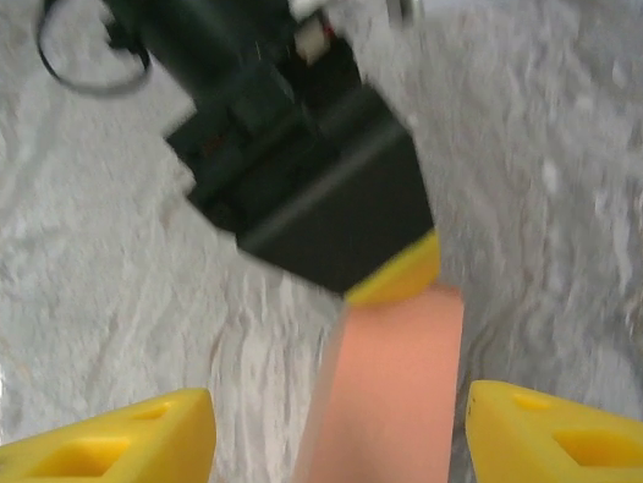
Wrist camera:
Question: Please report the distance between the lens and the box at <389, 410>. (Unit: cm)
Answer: ~15.6 centimetres

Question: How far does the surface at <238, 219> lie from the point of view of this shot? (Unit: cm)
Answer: ~14.1 centimetres

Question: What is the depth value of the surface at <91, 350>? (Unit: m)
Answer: ~0.252 metres

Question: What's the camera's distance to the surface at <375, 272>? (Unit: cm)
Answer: ~14.5 centimetres

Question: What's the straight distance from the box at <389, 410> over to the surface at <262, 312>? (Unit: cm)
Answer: ~13.1 centimetres

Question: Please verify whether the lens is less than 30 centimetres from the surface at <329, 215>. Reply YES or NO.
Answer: YES

